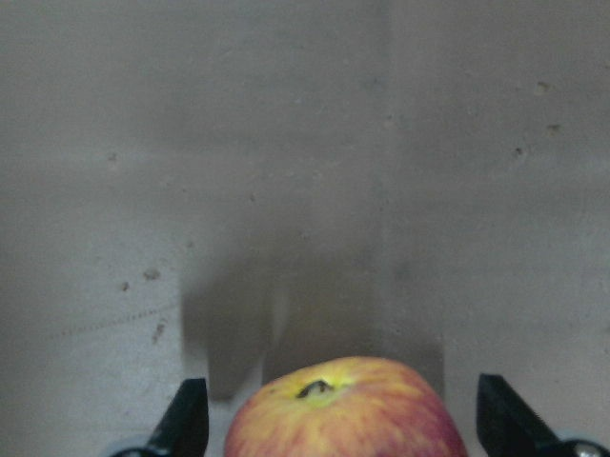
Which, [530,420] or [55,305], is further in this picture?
[55,305]

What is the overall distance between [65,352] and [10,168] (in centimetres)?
6.2

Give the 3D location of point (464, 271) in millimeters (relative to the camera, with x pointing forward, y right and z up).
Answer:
(144, 50, -15)

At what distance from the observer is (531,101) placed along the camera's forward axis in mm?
140

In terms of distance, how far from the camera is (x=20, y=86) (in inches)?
5.40

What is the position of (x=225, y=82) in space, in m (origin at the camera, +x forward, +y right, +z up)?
(0.138, -0.027, 0.045)

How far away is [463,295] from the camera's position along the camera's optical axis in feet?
0.47

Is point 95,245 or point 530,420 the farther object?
point 95,245

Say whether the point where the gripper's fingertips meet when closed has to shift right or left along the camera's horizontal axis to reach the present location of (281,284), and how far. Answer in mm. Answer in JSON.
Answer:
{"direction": "left", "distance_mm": 20}

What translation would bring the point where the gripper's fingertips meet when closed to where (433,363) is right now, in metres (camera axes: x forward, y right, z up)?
(-0.014, 0.030, 0.014)

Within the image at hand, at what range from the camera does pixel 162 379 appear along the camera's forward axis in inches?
5.69

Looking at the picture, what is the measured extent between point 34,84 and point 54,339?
0.08 meters

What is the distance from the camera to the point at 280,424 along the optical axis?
98 millimetres

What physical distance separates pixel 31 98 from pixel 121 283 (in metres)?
0.06

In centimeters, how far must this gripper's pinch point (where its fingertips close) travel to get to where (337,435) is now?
7.1

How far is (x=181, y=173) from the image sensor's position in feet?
0.46

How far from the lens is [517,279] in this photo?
0.473 feet

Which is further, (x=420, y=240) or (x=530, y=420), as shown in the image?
(x=420, y=240)

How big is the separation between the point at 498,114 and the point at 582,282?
6.2cm

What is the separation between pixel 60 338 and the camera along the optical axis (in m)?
0.14

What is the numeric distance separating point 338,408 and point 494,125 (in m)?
0.10

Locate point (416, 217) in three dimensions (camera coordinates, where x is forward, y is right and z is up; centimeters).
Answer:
(14.2, 3.4, 0.3)

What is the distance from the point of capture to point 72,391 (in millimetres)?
145

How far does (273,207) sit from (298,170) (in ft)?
0.05
